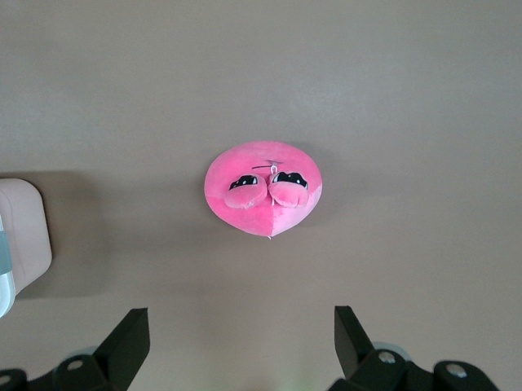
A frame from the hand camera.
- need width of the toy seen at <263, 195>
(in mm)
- 174 mm
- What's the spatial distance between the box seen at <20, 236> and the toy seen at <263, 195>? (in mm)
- 423 mm
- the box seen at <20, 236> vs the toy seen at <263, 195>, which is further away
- the box
